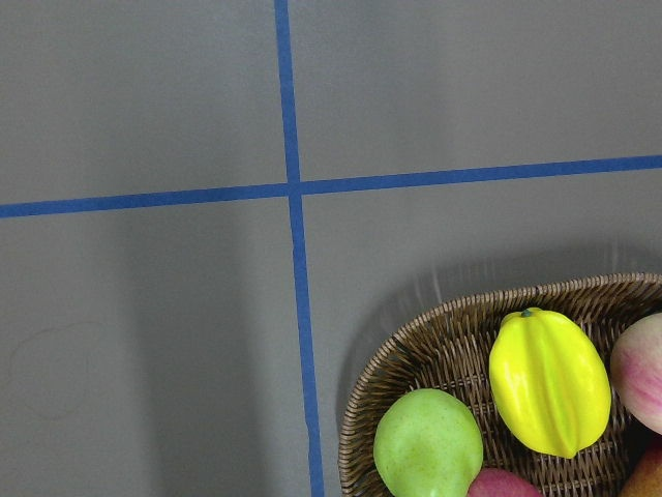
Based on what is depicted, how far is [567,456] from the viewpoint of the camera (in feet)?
0.994

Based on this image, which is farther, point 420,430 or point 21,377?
point 21,377

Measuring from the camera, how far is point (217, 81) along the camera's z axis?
364 mm

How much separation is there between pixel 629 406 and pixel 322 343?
0.701 ft

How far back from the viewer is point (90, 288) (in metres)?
0.367

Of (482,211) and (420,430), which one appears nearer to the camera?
(420,430)

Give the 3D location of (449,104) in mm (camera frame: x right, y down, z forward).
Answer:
(91, -110, 367)

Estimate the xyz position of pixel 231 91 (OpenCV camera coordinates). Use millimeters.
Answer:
(-76, -118, 364)

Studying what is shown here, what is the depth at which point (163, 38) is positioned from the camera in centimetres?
36.2

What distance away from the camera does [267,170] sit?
1.203 feet

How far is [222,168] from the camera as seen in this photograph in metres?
0.366

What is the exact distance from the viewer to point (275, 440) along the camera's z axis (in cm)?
37.2

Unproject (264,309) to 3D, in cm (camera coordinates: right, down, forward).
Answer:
(-5.2, 4.8, 37.0)

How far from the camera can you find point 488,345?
0.359m

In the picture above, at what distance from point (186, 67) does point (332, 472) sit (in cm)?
33.2

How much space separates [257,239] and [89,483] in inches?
9.11

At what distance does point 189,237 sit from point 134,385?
0.403 feet

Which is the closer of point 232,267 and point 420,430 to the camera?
point 420,430

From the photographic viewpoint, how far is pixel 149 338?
369 mm

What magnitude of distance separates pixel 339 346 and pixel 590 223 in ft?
0.711

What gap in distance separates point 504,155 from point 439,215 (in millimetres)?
68
